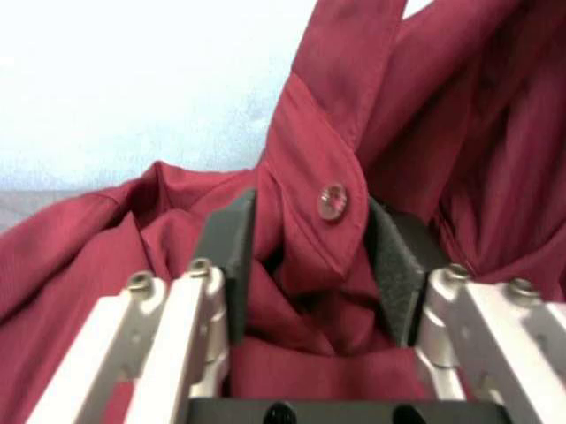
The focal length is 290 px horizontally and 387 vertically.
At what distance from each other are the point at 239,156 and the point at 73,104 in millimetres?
226

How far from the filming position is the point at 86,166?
0.404 metres

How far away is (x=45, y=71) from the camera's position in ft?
1.119

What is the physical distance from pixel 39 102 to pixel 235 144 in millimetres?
252

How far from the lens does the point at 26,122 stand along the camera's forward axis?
0.360 metres

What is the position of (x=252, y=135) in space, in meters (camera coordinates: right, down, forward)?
(-0.044, -0.094, 0.449)

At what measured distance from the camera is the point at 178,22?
1.160 feet

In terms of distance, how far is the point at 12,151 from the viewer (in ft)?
1.220

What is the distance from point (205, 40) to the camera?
37.1 cm

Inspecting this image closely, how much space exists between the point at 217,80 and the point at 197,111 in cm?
4.4

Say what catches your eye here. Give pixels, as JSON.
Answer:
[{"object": "shirt", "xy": [332, 199]}]

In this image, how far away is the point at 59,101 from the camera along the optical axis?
14.13 inches

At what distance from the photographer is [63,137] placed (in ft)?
1.244

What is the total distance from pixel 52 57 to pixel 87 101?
0.048 m

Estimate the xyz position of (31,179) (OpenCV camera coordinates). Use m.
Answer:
(-0.348, -0.038, 0.394)
